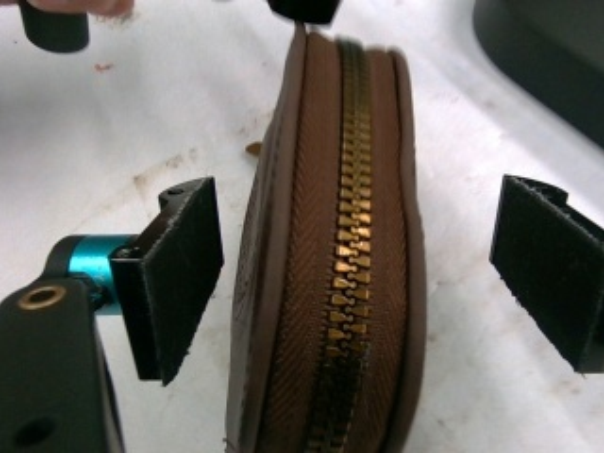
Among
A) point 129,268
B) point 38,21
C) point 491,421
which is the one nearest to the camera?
point 129,268

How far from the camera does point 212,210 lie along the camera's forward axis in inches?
4.35

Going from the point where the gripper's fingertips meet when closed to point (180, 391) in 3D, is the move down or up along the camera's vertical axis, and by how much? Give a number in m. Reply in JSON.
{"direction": "down", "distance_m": 0.044}

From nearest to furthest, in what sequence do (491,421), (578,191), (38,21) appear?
(491,421)
(578,191)
(38,21)

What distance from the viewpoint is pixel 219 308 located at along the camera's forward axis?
146mm

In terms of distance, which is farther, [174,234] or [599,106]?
[599,106]

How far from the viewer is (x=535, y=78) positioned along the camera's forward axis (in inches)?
6.74

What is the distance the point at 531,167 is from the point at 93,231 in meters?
0.179

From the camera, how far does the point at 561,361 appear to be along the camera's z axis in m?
0.118

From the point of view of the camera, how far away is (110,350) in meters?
0.140

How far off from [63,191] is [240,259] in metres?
0.101

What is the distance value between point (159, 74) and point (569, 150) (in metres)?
0.203

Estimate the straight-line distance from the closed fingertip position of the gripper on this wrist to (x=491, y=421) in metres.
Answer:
0.061

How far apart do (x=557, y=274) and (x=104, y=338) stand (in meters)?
0.137

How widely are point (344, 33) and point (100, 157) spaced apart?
0.140 m

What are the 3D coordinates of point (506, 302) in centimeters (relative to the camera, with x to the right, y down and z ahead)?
(6.7, 2.5, 13.0)

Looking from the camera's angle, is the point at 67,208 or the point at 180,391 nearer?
the point at 180,391

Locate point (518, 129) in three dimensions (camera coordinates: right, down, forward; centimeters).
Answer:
(9.1, -4.1, 16.8)

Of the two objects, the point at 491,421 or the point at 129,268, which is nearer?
the point at 129,268

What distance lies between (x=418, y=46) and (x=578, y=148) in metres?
0.093

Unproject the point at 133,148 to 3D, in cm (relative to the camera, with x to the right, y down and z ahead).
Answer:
(-8.0, -3.7, 19.8)

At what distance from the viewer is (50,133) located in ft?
0.700

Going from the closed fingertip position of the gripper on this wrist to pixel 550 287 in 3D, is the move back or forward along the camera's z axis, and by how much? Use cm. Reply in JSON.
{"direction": "back", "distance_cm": 2.9}

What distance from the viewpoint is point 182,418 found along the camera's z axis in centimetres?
12.7

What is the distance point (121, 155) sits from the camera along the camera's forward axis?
0.196 meters

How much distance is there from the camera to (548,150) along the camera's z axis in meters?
0.160

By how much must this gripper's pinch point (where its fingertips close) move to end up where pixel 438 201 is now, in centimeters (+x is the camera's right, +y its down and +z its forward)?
(3.8, -1.8, 4.3)
